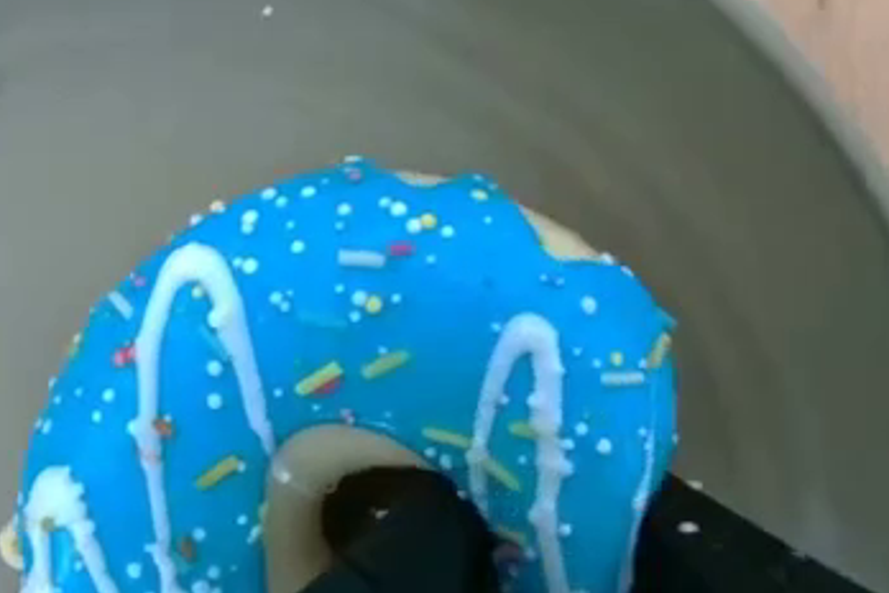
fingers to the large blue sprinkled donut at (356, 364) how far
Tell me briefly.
roughly 3.7 centimeters
